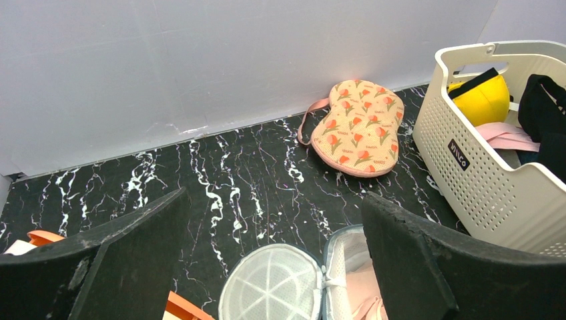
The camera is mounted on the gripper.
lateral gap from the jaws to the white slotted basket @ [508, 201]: Right by 12.3 inches
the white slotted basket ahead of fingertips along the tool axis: 5.1 inches
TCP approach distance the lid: 1.5 inches
